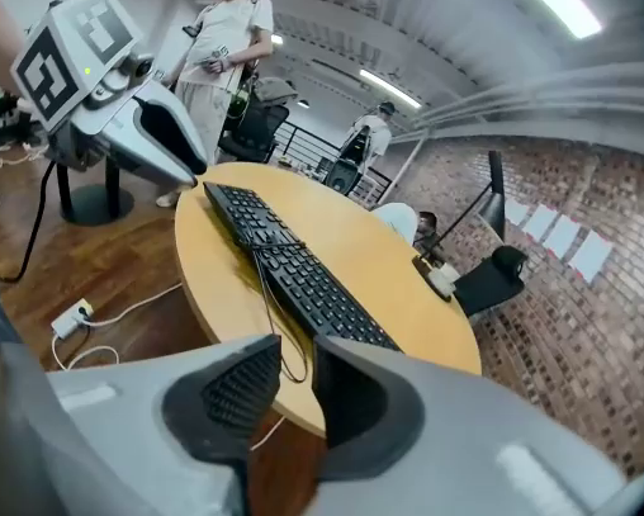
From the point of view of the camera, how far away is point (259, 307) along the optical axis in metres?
0.223

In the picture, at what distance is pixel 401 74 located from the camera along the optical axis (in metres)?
2.685

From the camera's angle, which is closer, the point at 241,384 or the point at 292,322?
the point at 241,384

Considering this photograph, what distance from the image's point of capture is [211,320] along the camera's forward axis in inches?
6.90

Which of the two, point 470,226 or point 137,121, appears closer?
point 137,121

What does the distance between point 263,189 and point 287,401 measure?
49.2 centimetres

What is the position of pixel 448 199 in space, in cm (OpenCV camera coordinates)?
(183.5, -79.6, 247.7)

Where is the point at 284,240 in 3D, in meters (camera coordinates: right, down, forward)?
(-0.063, -0.030, 0.319)

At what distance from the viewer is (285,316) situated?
23.6 cm

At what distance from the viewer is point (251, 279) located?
248 millimetres

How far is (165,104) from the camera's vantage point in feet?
0.372

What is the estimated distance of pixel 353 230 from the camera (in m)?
0.635

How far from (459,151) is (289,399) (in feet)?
12.539

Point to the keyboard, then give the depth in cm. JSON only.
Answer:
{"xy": [293, 266], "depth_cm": 28.6}

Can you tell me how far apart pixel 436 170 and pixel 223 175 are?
3752mm

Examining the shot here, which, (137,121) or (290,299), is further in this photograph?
(290,299)

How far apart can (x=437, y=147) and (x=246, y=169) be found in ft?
13.934

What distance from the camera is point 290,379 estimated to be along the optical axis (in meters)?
0.180
